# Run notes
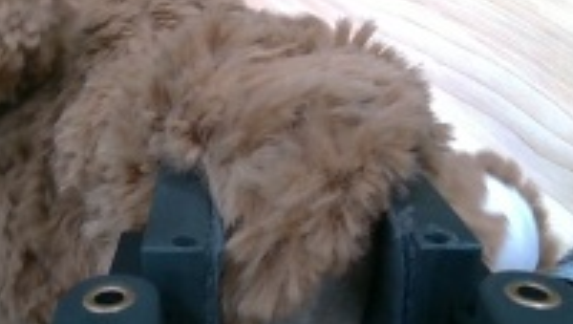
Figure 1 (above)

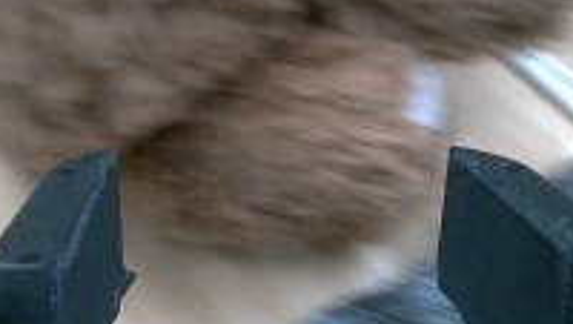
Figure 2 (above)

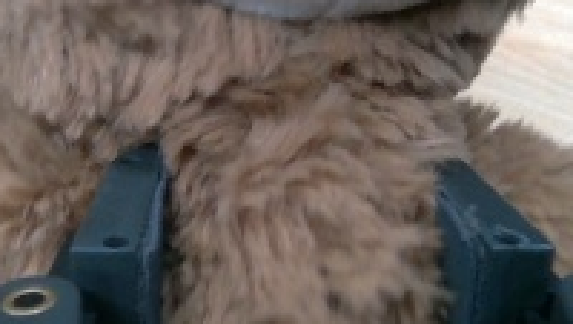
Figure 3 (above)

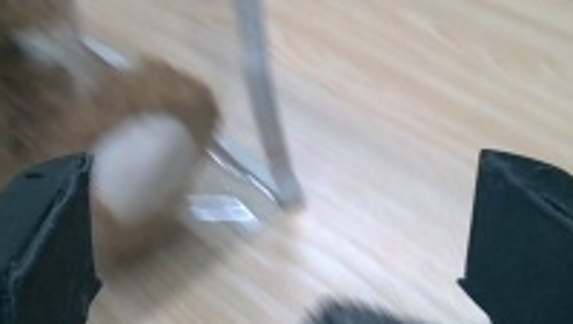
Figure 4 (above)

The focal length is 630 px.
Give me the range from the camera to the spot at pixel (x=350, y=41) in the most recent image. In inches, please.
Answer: Roughly 15.5 inches.
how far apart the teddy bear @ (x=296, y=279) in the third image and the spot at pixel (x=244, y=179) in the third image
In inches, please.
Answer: About 0.7 inches.
